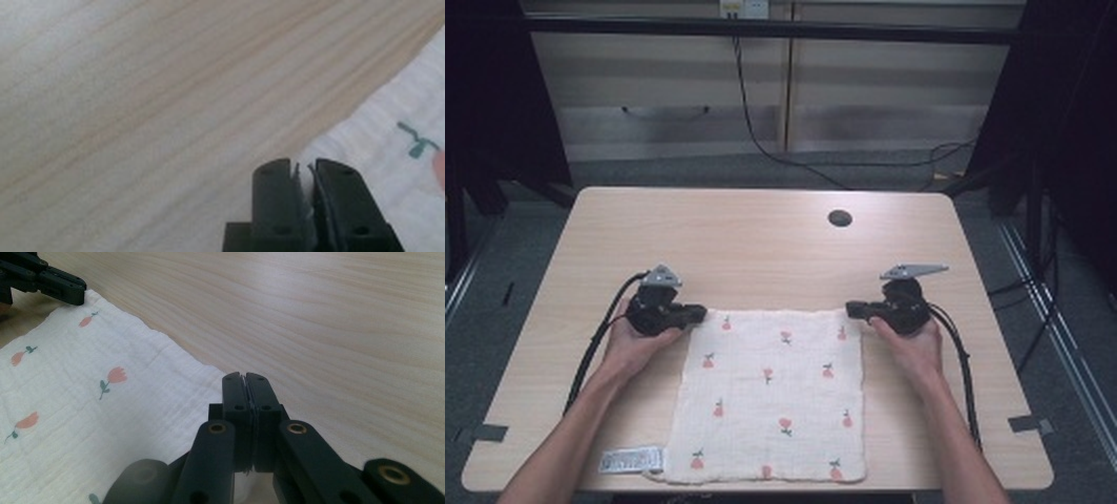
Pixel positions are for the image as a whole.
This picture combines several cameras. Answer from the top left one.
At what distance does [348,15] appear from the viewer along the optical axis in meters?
0.161

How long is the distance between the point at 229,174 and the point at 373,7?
0.288ft

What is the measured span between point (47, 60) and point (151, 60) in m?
0.030

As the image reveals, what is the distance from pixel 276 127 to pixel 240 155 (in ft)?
0.047

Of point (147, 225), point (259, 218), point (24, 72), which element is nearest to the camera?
point (259, 218)

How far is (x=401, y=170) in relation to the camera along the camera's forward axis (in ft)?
0.397

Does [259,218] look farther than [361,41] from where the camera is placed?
No

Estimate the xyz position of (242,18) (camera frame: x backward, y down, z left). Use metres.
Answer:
(-0.157, -0.036, -0.007)

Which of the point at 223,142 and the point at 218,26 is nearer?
the point at 223,142

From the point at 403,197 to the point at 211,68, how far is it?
0.069 m

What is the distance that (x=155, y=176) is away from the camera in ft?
0.392

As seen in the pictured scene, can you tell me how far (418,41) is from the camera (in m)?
0.156

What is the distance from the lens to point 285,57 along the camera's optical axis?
0.147 metres

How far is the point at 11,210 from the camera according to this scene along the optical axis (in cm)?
11.2

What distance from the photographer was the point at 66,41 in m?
0.145

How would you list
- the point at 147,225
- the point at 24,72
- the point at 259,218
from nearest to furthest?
1. the point at 259,218
2. the point at 147,225
3. the point at 24,72

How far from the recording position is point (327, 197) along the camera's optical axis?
85 millimetres

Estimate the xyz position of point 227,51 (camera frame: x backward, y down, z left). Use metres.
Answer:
(-0.147, -0.023, -0.002)

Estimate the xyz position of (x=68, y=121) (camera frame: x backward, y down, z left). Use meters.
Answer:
(-0.128, -0.001, 0.041)

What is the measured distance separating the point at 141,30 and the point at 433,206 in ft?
0.331

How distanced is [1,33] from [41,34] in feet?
0.038

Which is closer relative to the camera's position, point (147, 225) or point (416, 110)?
point (147, 225)

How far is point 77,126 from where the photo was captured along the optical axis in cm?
12.7
